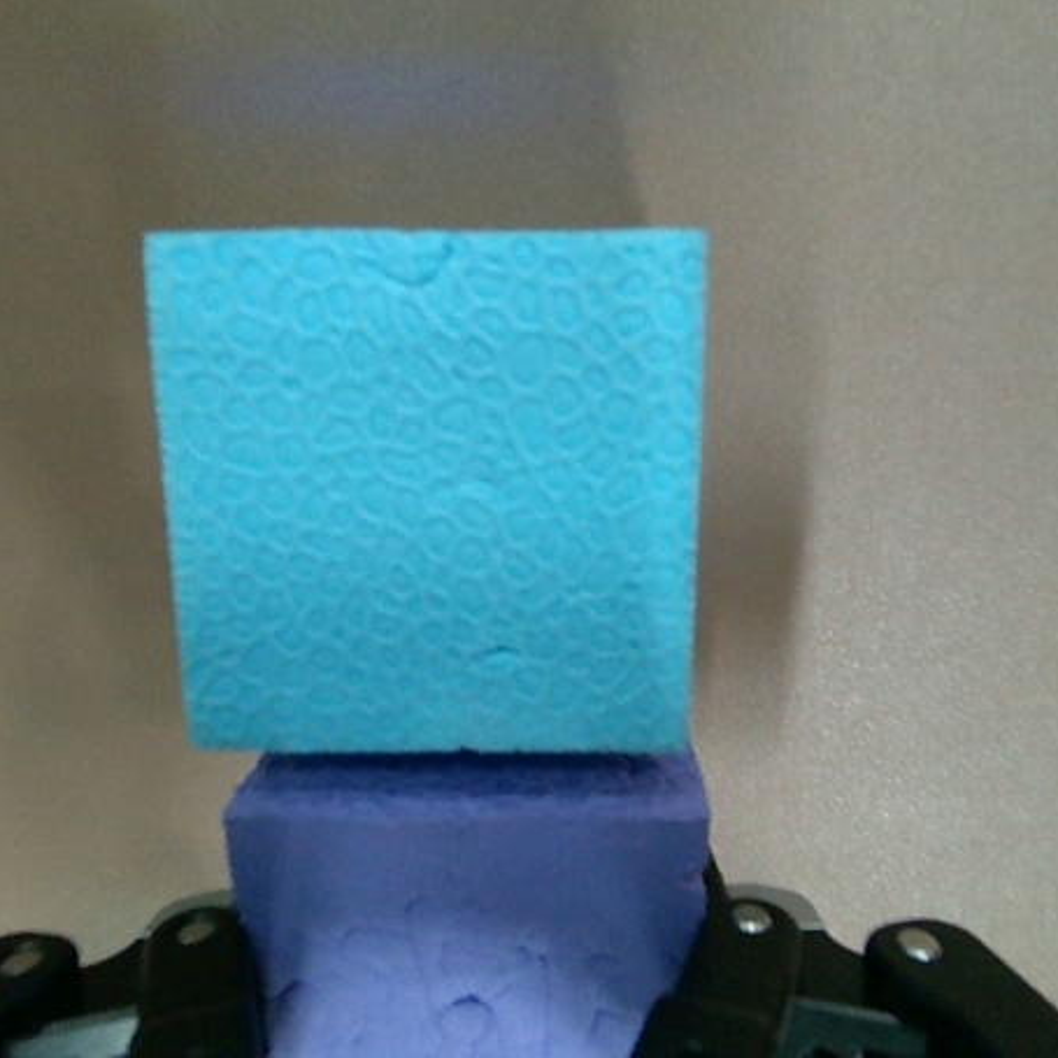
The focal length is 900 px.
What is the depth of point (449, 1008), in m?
0.112
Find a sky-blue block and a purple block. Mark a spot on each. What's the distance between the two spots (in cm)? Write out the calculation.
Sky-blue block: pixel (431, 431), depth ~ 9.7 cm
Purple block: pixel (463, 905), depth ~ 10.9 cm
Difference across the image ~ 5.7 cm
Depth difference = 10.9 - 9.7 = 1.2 cm
Total distance = sqrt(difference across the image**2 + depth difference**2) = sqrt(5.7**2 + 1.2**2) = 5.8 cm
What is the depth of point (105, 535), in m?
0.173
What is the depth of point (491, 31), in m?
0.146
